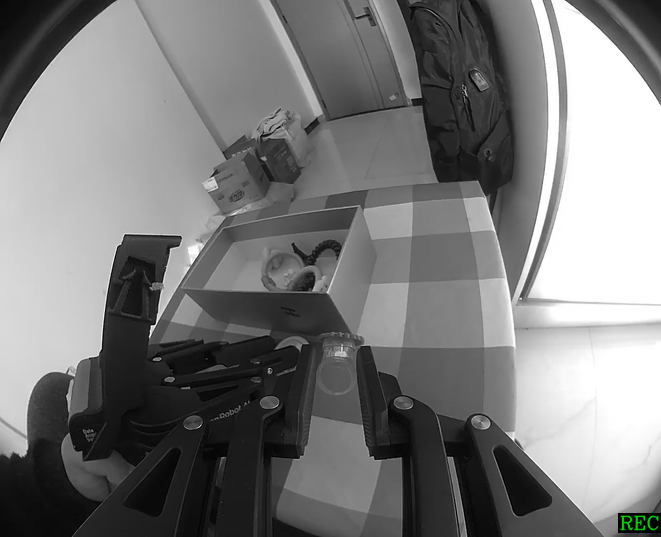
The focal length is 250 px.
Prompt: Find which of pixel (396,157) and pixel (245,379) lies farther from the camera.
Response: pixel (396,157)

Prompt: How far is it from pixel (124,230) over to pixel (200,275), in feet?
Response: 3.0 ft

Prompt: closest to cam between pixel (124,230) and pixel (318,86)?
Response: pixel (124,230)

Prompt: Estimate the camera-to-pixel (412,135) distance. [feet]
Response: 4.6 ft

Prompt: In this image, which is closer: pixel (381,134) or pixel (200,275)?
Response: pixel (200,275)

